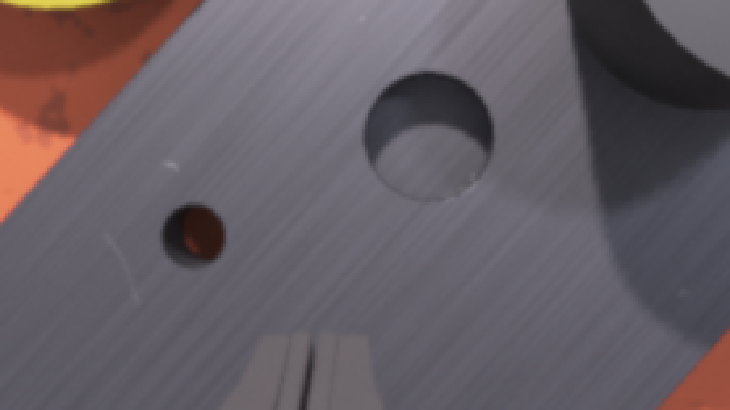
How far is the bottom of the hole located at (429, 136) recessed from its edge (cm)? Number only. 1.2
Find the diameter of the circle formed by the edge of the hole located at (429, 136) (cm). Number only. 2.4
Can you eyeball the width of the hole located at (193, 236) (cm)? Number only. 1.2
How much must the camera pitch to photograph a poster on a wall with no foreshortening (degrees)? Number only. 86
